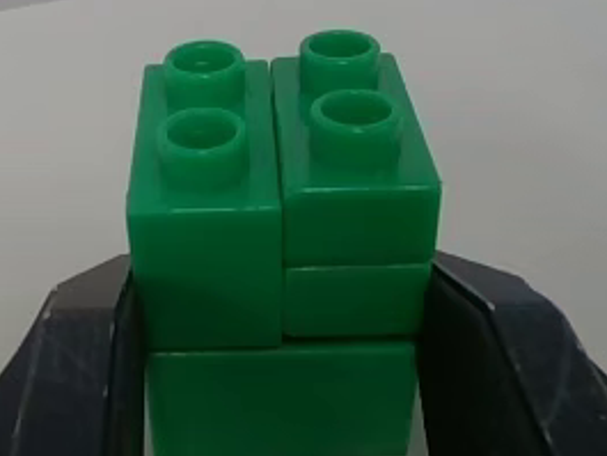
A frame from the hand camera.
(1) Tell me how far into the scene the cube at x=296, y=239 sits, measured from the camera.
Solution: 4 in
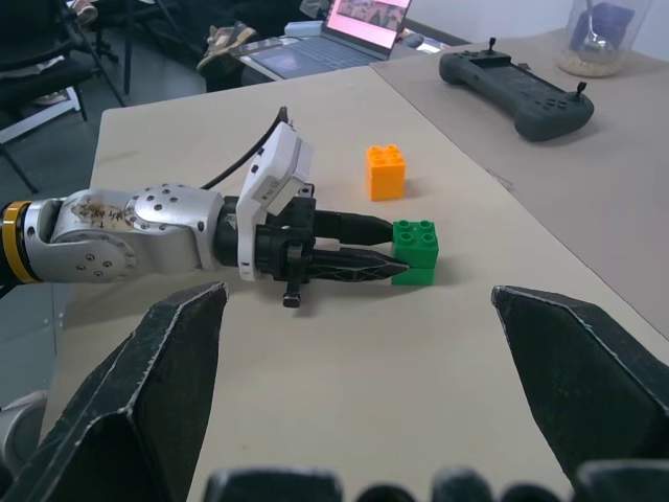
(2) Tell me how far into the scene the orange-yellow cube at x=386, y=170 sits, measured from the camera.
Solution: 14 in
